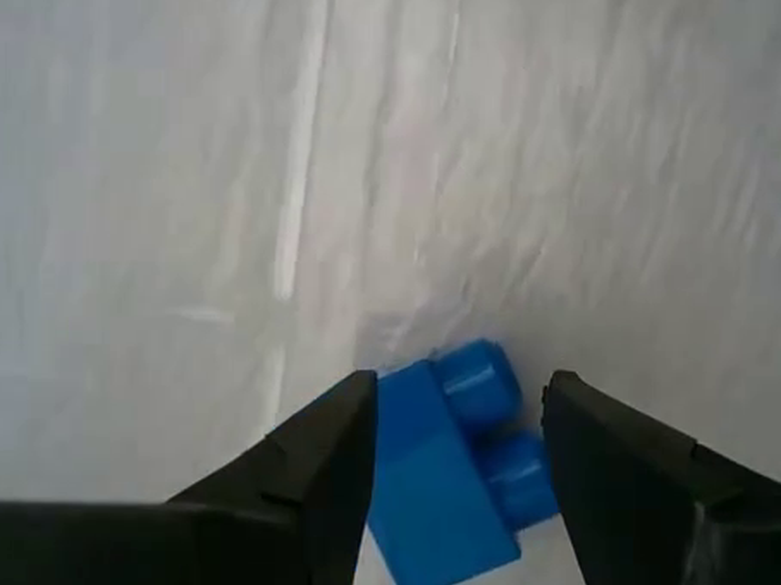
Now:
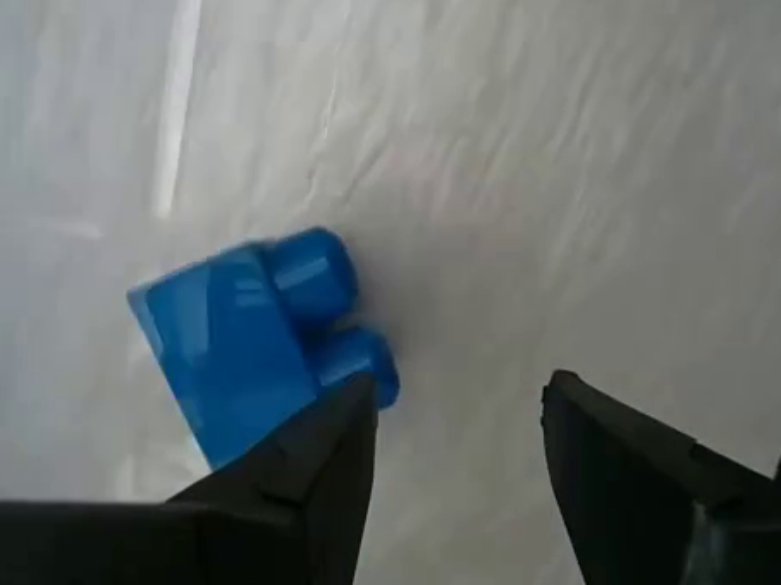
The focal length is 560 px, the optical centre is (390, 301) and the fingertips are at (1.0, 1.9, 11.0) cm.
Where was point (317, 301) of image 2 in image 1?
[483, 406]
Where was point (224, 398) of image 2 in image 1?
[406, 518]
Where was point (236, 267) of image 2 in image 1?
[409, 380]
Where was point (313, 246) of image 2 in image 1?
[477, 356]
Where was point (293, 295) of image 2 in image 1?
[461, 401]
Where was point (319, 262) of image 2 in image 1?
[484, 370]
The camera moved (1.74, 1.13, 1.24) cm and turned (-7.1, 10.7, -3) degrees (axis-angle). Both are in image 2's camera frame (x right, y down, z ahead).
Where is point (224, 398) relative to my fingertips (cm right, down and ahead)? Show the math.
In image 1: (406, 518)
Lens distortion: small
Without the rotation = (406, 518) rotated by (7.1, -10.7, 3) degrees = (293, 442)
Shift in x = 293 - 224 = 69 px
Pixels from centre = 293 - 390 = -97 px
Depth = (focal length · move right - pixels from centre · move ahead) / shift = (560 · 1.74 - (-97) · 1.24) / 69 = (974.4 - (-120.28)) / 69 = 1094.68 / 69 = 15.9 cm
Right of the camera = (x - centre x) · depth / focal length = (224 - 390) · 15.9 / 560 = -4.7 cm
Down from the camera = (y - centre y) · depth / focal length = (398 - 301) · 15.9 / 560 = 2.8 cm
Offset = (right, down, depth) - fingertips = (-4.7, 2.8, 15.9) - (1.0, 1.9, 11.0) = (-5.7, 0.9, 4.9) cm
Is that point where the fingertips would close? no
